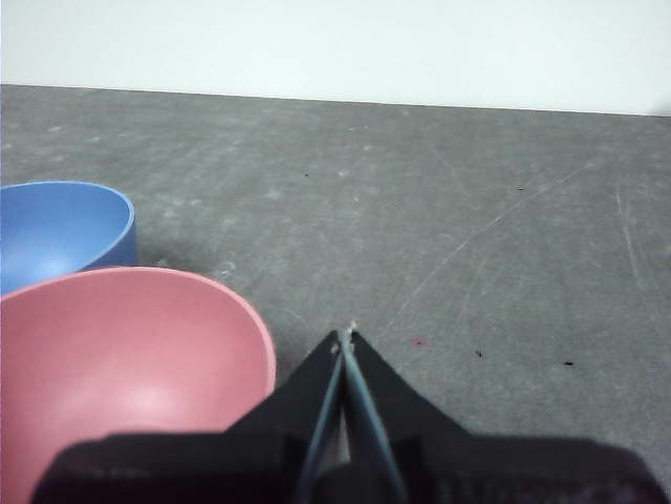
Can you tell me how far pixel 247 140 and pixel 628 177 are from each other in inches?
17.92

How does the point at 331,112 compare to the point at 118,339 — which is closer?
the point at 118,339

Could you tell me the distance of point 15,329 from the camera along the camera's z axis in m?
0.218

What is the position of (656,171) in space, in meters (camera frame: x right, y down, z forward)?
(0.357, -0.090, 0.541)

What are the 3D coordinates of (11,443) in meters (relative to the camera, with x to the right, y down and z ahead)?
(-0.150, 0.087, 0.212)

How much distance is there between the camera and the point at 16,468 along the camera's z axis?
0.690 ft

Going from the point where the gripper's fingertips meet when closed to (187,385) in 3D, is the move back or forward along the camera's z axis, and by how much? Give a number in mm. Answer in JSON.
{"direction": "forward", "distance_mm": 113}

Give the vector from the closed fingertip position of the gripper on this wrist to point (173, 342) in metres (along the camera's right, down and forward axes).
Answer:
(-0.088, 0.022, 0.112)

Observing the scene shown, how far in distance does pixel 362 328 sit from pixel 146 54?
68.9 cm

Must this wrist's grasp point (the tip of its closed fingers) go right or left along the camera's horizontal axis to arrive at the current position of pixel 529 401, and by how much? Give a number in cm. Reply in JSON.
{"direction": "right", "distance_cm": 10.6}

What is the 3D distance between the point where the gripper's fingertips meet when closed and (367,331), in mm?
185

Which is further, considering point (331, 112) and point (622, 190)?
point (331, 112)

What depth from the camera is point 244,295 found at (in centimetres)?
34.7

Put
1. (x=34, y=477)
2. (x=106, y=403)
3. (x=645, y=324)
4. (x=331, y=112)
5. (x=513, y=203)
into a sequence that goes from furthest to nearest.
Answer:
(x=331, y=112) > (x=513, y=203) > (x=645, y=324) > (x=106, y=403) > (x=34, y=477)

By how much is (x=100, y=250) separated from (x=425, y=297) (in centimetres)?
23.5

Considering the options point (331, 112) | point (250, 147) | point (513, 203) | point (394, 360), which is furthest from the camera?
point (331, 112)

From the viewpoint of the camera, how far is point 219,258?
0.387 m

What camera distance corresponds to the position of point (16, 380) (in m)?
0.219

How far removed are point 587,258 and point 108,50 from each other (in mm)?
791

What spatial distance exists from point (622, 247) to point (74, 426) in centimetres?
41.6

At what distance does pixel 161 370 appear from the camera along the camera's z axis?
249mm

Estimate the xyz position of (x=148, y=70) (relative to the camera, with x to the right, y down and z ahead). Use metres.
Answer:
(-0.329, -0.302, 0.799)

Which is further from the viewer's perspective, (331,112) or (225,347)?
(331,112)

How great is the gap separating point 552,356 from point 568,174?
0.994 feet

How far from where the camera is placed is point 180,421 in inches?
9.56

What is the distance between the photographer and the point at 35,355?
225mm

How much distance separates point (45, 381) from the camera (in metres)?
0.229
